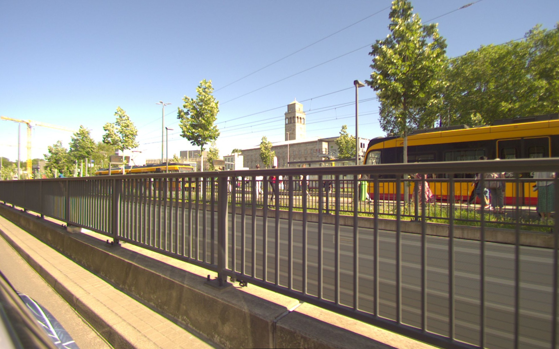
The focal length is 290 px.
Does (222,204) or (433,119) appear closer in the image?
(222,204)

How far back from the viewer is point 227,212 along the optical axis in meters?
11.1

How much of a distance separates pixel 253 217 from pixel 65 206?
5536 millimetres

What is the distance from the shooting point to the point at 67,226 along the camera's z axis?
6.14 meters

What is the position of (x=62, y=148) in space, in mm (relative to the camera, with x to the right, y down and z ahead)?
(-25884, -2969, 35388)

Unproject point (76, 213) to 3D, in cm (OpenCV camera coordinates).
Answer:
(-366, 71, 535)

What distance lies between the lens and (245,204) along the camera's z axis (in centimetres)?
1078

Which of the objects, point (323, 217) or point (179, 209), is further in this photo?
point (179, 209)

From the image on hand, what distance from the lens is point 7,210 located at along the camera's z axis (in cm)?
1008

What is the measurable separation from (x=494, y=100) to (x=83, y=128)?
143 ft

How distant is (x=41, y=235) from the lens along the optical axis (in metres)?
6.37

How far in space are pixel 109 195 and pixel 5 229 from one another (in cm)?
665

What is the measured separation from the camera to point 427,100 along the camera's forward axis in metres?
8.17

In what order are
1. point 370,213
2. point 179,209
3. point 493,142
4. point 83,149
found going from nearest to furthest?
point 370,213 < point 493,142 < point 179,209 < point 83,149

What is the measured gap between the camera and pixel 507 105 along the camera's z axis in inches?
1129

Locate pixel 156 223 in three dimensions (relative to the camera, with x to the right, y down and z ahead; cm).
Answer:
(-607, 249, 1486)

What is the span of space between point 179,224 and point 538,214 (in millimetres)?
13495

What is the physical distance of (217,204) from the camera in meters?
12.9

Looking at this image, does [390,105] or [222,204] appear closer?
[390,105]

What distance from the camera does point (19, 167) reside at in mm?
63698

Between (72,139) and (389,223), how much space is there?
31163 millimetres

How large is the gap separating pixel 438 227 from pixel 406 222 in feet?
2.31

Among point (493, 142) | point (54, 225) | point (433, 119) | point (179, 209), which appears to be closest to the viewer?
point (54, 225)
